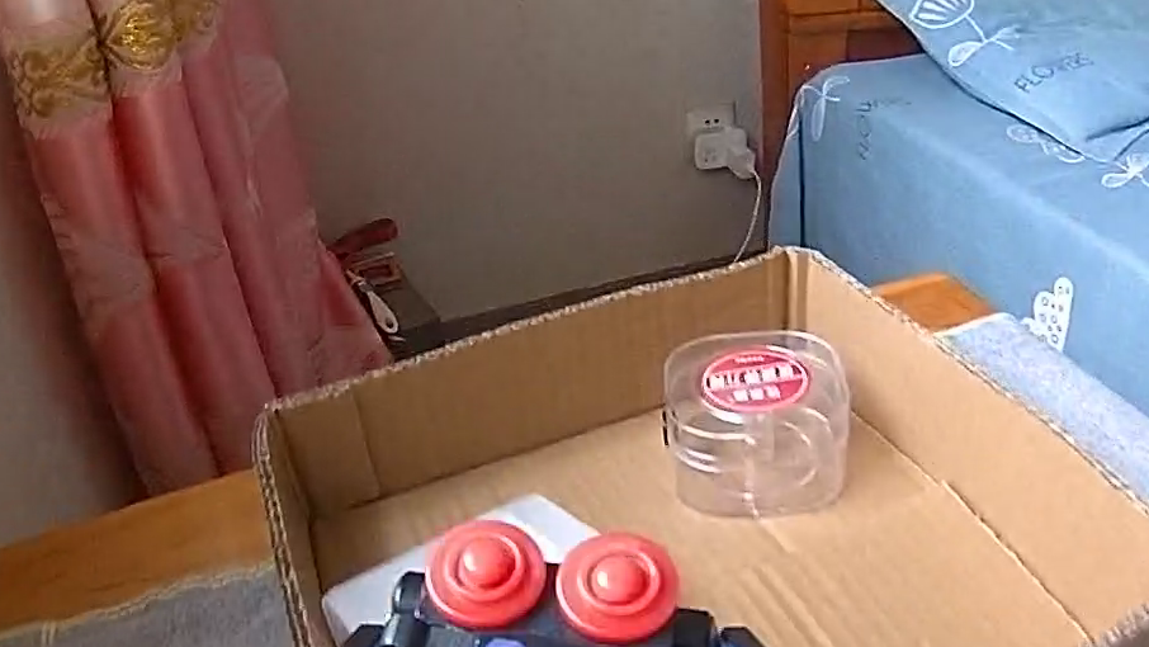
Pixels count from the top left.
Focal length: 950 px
> The cardboard box seen at (979,570) sits toward which compass direction, west or east, if this photo was taken with the camera level and looking south?
west
> If this photo were flipped left to right, which half would the part of the cardboard box seen at (979,570) appear in, left or right?
left
